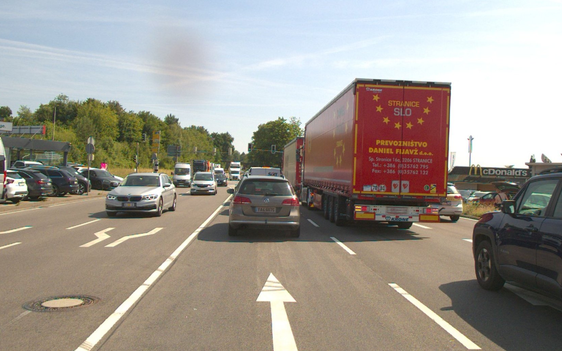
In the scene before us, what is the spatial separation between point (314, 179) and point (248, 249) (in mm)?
12745

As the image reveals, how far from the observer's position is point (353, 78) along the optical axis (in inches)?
570

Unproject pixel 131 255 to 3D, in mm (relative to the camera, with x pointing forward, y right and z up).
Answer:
(9932, -2714, -1386)

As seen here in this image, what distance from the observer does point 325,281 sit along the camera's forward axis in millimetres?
7835

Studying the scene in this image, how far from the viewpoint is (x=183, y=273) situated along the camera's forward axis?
820cm

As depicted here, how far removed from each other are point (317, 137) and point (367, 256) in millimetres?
12495

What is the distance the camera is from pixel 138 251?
10.6m

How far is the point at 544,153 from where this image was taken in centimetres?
4403

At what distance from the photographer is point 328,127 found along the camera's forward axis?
19887 millimetres

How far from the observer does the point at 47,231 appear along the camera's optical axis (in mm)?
14034

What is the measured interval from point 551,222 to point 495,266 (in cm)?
154

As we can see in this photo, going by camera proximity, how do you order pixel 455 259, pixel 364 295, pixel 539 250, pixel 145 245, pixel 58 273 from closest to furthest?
pixel 539 250 < pixel 364 295 < pixel 58 273 < pixel 455 259 < pixel 145 245

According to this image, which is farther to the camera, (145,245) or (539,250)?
(145,245)

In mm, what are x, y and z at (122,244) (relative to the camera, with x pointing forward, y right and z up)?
(11664, -3375, -1397)

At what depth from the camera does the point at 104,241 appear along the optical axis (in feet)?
39.7

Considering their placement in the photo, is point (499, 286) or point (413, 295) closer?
point (413, 295)

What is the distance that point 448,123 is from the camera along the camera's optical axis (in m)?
14.6

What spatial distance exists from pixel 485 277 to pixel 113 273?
5391mm

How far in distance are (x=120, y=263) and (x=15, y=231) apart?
639cm

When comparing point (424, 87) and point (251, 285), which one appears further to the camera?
point (424, 87)

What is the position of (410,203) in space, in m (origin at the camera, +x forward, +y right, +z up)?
(15.90, 3.75, -0.78)

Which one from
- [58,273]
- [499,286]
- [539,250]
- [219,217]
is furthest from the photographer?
[219,217]

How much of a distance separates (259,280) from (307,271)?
111 centimetres
